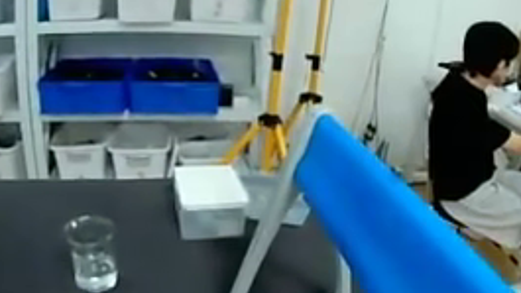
Edge to edge, the white box spans 11.0 cm.
The white box has a depth from the camera of 62.9 cm.
